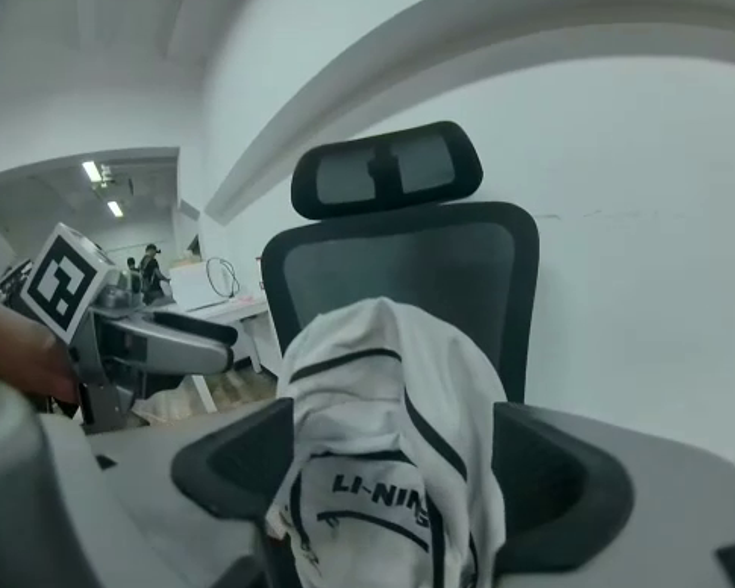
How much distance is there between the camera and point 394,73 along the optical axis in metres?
0.479

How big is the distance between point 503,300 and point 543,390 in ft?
0.948

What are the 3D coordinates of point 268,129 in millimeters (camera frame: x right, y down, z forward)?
(-389, -613, 727)

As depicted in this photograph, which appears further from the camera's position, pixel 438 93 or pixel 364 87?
pixel 364 87

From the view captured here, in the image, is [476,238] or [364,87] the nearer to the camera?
[476,238]

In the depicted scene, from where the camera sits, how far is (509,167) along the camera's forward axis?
1.243ft

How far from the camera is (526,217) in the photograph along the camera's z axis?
31.3 centimetres

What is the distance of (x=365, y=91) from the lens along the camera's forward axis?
556 mm

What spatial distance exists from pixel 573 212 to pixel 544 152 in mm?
134

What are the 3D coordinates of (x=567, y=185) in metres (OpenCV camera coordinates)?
(0.377, -0.206, 0.312)

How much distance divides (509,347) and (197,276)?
1.230 meters

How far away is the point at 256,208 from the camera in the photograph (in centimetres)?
111.7

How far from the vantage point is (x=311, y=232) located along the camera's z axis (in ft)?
1.425

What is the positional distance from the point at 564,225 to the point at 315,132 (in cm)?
84.3

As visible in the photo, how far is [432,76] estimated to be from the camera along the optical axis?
0.418 meters

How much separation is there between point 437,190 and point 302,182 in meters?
0.251

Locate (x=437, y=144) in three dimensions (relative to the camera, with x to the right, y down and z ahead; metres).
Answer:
(0.116, -0.259, 0.338)

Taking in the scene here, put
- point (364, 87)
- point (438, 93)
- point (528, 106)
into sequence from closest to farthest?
point (528, 106)
point (438, 93)
point (364, 87)

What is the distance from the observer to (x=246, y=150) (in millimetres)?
841

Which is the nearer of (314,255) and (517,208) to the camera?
(517,208)

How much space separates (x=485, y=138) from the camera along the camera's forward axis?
0.392 meters

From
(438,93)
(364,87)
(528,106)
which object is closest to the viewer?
(528,106)

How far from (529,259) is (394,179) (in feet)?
0.921
